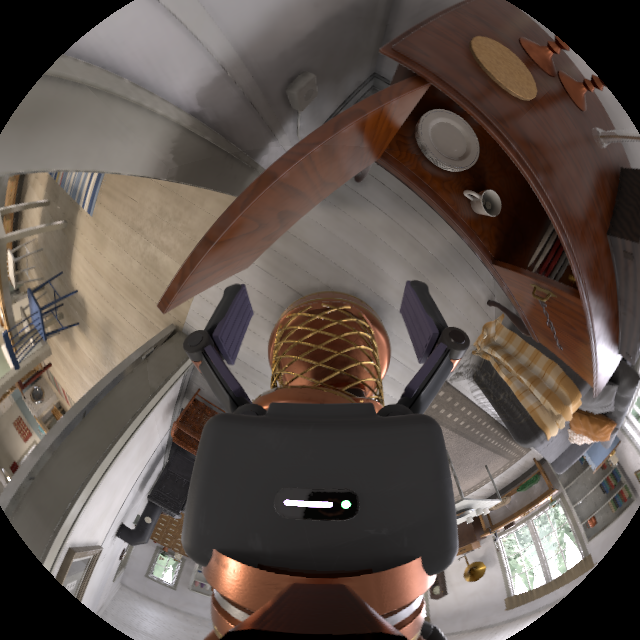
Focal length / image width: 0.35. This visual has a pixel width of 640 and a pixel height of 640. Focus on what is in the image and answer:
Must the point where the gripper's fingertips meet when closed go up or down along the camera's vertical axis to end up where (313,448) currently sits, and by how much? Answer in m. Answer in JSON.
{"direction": "down", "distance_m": 0.046}

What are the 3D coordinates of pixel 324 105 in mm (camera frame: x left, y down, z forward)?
(-15, -738, 515)

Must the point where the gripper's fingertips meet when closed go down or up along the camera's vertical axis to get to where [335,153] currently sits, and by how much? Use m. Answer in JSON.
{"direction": "up", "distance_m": 0.190}

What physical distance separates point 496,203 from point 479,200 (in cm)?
6.6

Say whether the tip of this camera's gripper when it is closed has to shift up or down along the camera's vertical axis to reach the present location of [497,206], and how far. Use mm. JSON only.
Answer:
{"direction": "up", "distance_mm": 283}

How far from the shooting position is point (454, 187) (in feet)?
1.455

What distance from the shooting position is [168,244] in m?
0.958

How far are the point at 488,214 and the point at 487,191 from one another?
0.066 metres

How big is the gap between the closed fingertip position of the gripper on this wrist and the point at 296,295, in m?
0.912

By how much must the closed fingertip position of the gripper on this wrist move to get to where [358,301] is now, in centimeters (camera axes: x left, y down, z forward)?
(-16.1, -6.5, 80.8)

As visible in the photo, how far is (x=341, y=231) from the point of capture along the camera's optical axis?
0.908 m

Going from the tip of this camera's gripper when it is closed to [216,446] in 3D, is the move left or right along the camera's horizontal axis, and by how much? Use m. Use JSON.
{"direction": "left", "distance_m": 0.031}

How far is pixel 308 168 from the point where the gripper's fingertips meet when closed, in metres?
0.178

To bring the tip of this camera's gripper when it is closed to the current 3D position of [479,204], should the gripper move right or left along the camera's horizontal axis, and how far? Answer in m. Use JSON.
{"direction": "right", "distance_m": 0.399}

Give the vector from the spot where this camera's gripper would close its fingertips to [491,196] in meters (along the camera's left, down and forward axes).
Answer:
(-0.451, -0.312, 0.267)

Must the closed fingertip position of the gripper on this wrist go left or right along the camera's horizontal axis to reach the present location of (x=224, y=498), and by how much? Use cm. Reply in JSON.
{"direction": "left", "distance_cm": 2.6}

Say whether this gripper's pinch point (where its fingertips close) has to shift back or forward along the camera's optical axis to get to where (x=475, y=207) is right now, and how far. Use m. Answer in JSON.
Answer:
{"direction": "forward", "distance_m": 0.299}

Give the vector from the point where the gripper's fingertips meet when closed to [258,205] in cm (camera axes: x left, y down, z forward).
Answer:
(7.1, -11.0, 8.0)

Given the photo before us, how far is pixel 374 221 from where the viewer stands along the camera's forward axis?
880 millimetres
